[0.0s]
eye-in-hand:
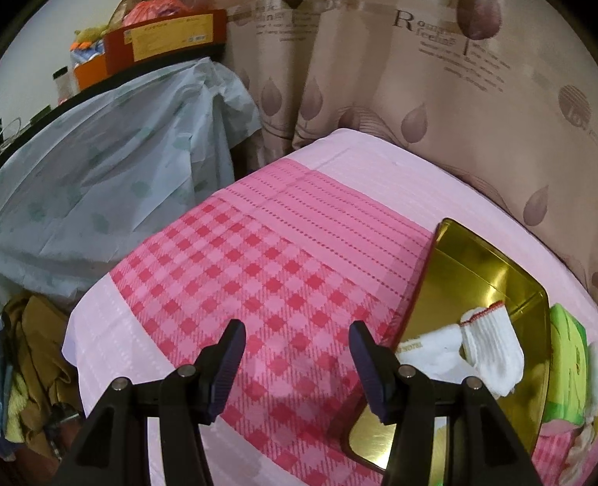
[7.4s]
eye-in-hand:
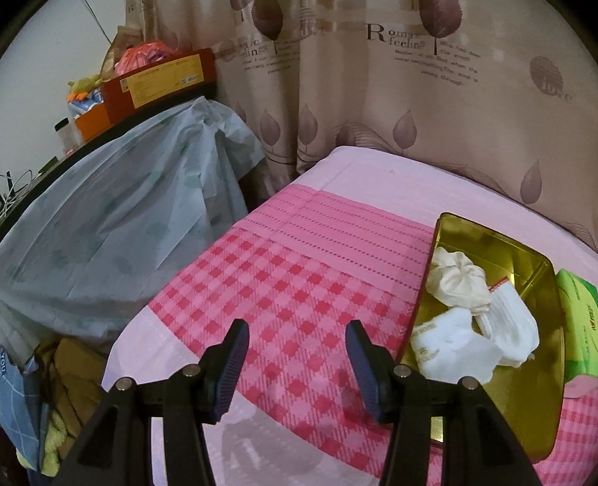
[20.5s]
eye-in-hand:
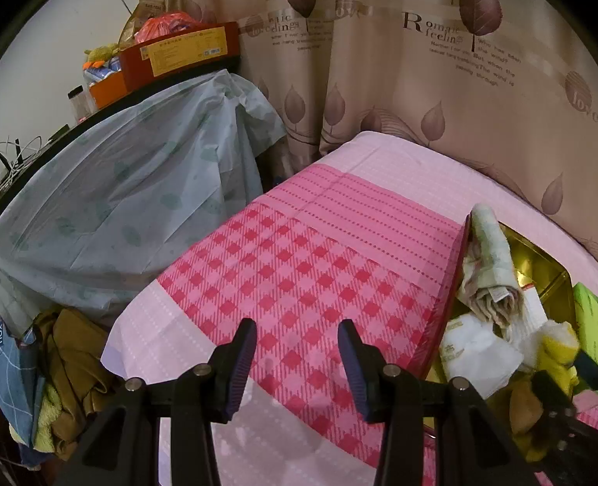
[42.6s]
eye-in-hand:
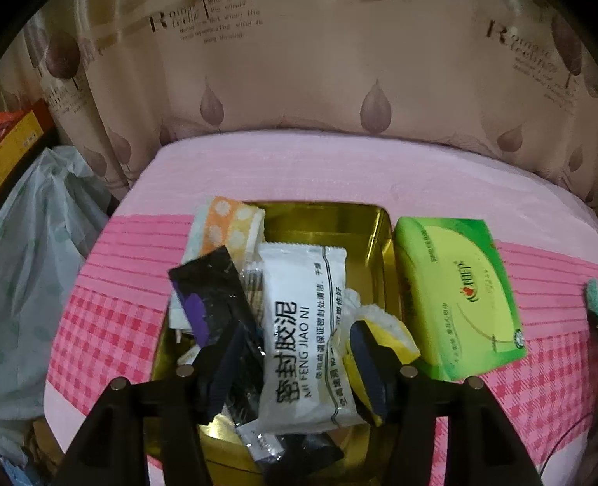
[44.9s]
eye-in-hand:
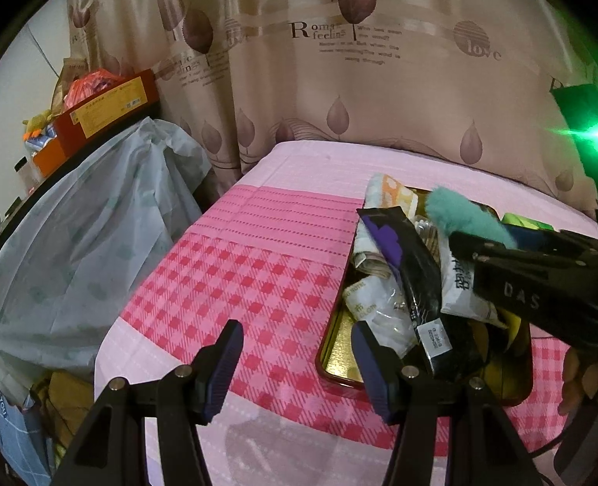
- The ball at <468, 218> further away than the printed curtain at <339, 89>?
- No
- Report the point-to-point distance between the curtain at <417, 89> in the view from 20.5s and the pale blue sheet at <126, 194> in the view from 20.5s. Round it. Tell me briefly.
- Around 72 cm, point to point.
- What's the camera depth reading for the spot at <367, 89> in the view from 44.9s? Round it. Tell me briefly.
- Roughly 39 cm.
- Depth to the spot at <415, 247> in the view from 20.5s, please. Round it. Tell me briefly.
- 25 cm from the camera.
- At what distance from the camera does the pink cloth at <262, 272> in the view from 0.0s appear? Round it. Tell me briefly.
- About 22 cm.
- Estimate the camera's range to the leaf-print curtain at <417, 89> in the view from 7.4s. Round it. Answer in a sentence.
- It's roughly 34 cm from the lens.
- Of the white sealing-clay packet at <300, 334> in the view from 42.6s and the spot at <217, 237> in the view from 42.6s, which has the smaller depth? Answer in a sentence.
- That would be the white sealing-clay packet at <300, 334> in the view from 42.6s.
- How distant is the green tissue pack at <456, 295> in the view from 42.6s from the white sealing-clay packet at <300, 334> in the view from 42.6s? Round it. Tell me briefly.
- Around 11 cm.
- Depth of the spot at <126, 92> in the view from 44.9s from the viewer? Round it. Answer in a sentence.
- Its depth is about 46 cm.
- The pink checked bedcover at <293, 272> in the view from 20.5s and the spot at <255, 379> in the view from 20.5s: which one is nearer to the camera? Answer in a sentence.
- The spot at <255, 379> in the view from 20.5s is nearer.
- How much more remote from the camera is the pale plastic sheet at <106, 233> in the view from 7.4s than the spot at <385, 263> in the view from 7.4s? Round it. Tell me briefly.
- By about 23 cm.
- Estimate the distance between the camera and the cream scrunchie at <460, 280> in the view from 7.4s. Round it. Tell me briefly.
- Roughly 17 cm from the viewpoint.
